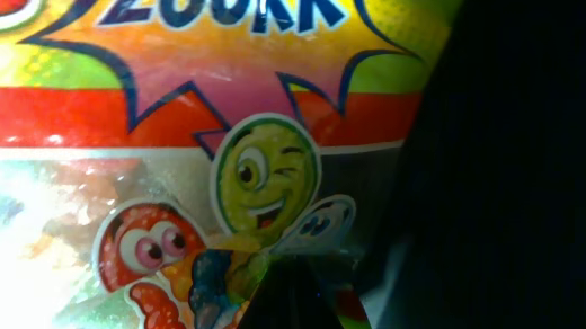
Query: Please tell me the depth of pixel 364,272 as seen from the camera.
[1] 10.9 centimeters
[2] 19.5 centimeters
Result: 1
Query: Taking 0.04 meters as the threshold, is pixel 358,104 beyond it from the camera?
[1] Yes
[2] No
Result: 1
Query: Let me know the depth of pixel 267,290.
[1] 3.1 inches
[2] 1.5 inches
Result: 1
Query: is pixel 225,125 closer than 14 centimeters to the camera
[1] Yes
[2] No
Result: 1
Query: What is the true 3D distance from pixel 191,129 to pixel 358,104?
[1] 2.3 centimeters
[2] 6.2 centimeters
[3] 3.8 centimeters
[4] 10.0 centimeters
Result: 3
